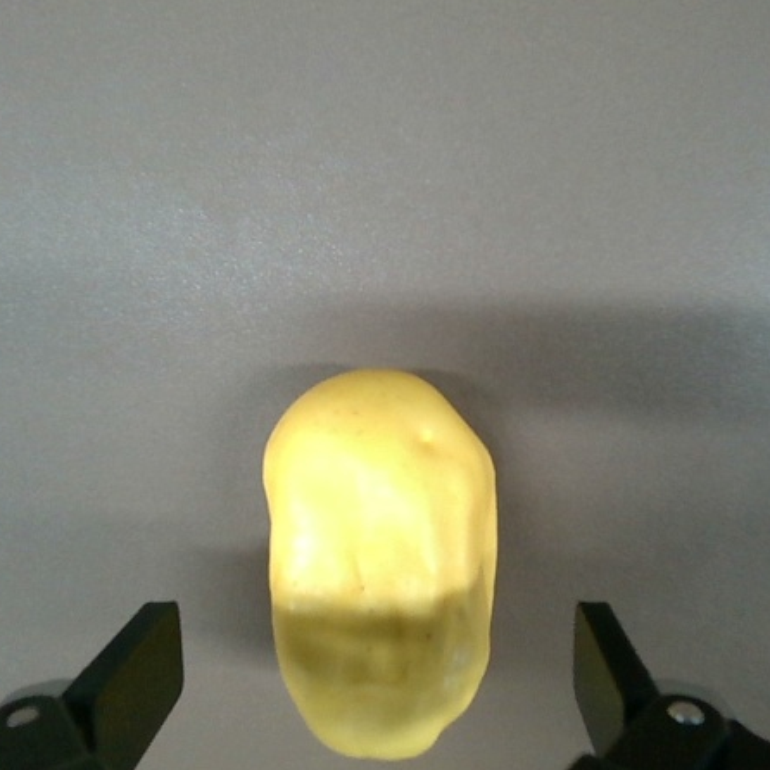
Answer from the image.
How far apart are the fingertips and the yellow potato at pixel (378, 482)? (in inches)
1.9 inches.
